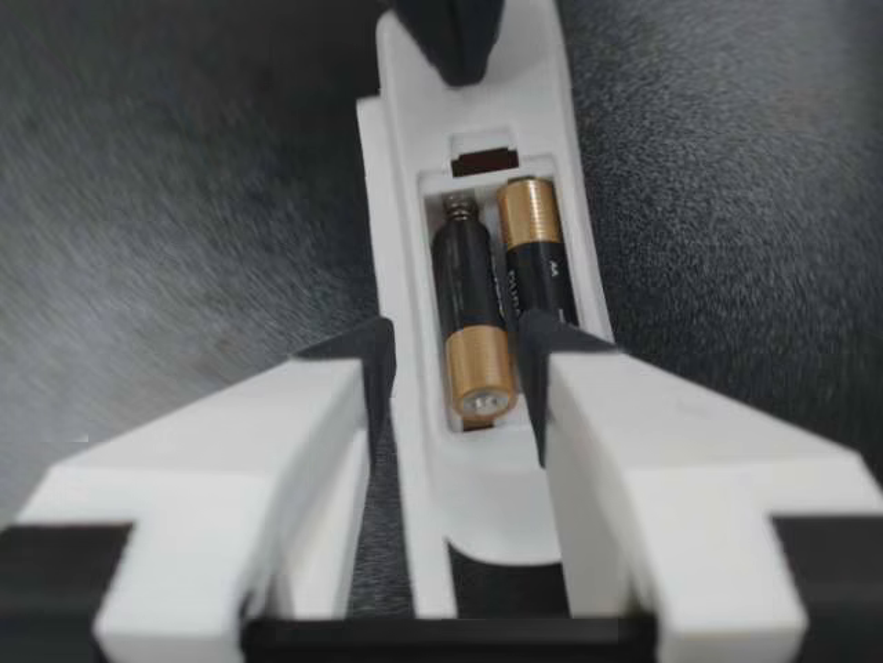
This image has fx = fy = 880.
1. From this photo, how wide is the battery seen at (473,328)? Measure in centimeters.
1.4 cm
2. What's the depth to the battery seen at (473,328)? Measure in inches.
7.5 in
